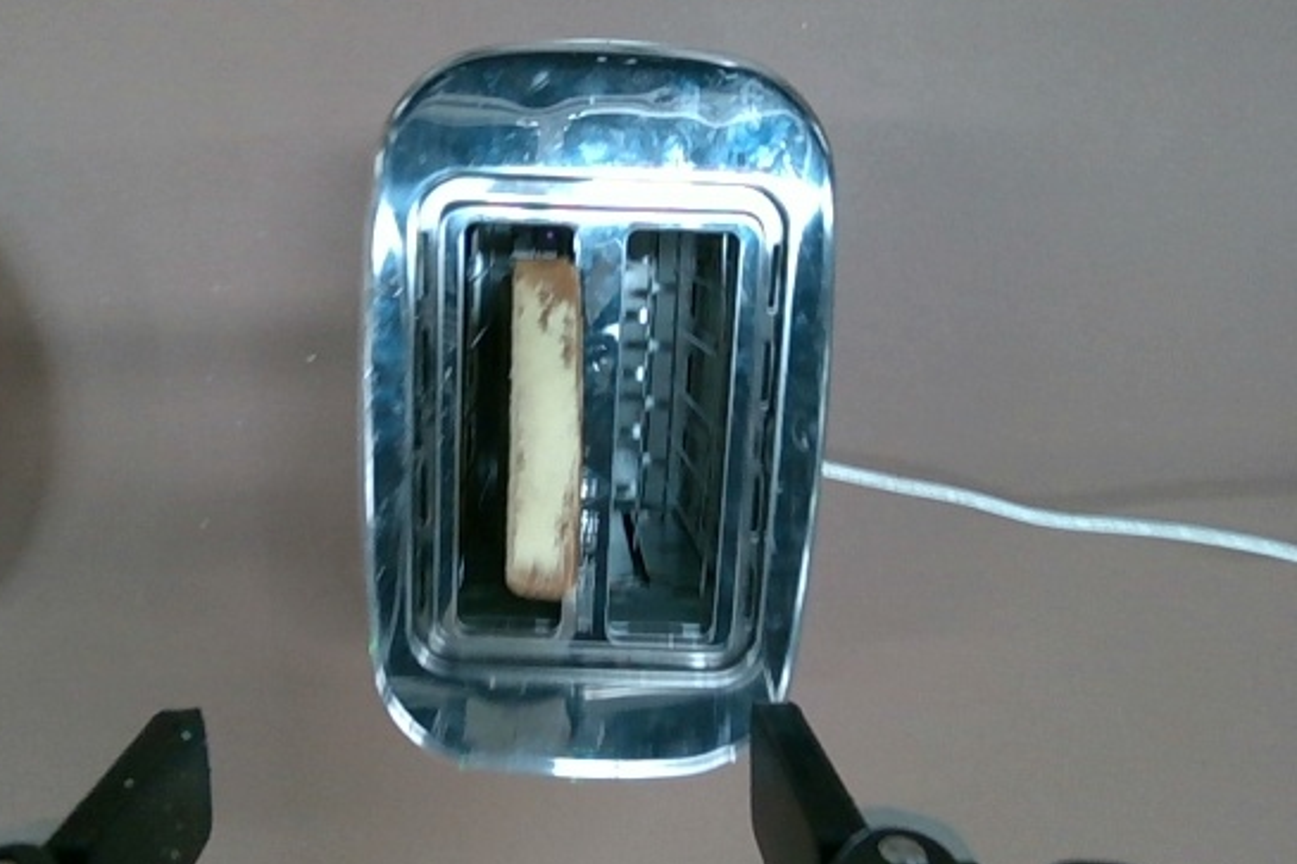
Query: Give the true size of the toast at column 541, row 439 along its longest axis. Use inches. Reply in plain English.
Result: Measured along its longest side, the toast at column 541, row 439 is about 4.1 in.
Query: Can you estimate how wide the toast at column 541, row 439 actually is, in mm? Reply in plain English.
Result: A gripper closing on the toast at column 541, row 439 needs an opening of about 21 mm.
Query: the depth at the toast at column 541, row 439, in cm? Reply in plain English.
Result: The toast at column 541, row 439 appears at a camera distance of 26.5 cm.
